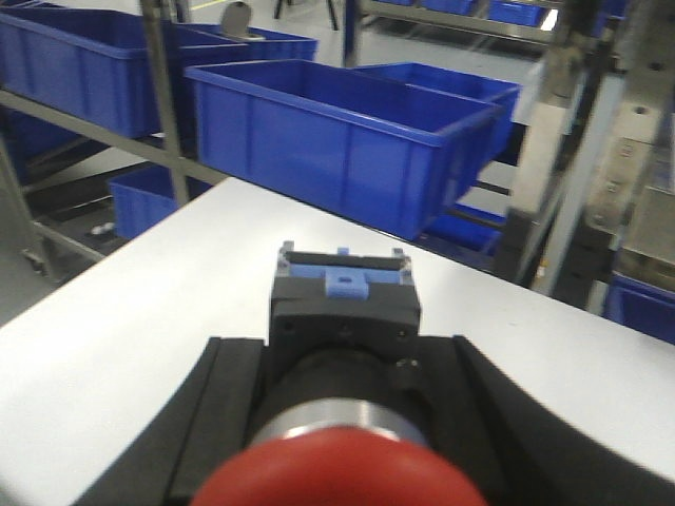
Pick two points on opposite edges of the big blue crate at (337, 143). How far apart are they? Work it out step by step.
Real size ≈ 46.9 cm
Edge pixels: (199, 110), (462, 174)
Apparent size = sqrt((462 - 199)^2 + (174 - 110)^2) = 271 px
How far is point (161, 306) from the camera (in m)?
0.61
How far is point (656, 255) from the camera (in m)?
0.53
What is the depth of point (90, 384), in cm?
52.0
